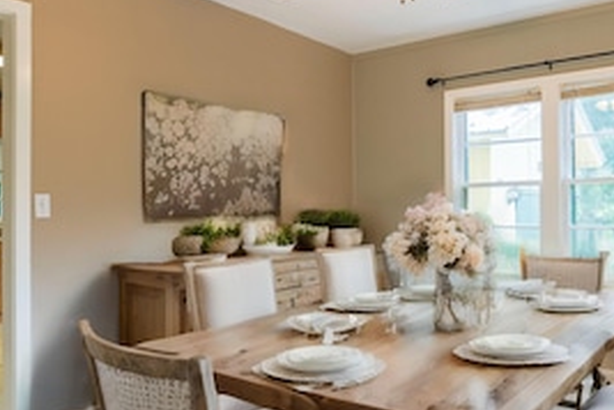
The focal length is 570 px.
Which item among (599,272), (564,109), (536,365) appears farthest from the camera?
(564,109)

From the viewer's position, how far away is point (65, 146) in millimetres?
3314

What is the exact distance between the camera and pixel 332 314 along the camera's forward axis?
7.43 feet

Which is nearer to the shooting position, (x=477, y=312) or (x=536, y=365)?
(x=536, y=365)

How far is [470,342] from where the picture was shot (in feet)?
5.85

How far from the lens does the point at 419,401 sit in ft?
4.20

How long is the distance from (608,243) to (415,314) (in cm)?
225

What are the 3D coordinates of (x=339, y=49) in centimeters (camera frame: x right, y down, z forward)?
(33, -136, 503)

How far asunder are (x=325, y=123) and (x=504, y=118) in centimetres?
149

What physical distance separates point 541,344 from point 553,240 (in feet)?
8.60

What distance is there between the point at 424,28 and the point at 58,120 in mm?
2714

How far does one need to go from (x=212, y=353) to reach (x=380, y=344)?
0.52 metres

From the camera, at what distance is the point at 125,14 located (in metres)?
3.56

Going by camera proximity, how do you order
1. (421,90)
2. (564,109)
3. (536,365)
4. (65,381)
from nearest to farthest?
1. (536,365)
2. (65,381)
3. (564,109)
4. (421,90)

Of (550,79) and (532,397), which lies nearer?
(532,397)

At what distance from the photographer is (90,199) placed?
3.43 metres

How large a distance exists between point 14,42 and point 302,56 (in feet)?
7.15

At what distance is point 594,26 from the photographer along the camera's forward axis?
3773mm

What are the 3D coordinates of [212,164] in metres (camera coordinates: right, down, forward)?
(-0.60, -0.27, 4.03)

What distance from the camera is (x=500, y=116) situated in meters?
4.34

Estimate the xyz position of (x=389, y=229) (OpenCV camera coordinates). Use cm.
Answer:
(75, 21, 488)

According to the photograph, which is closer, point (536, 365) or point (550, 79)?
point (536, 365)

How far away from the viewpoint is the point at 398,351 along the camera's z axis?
174cm
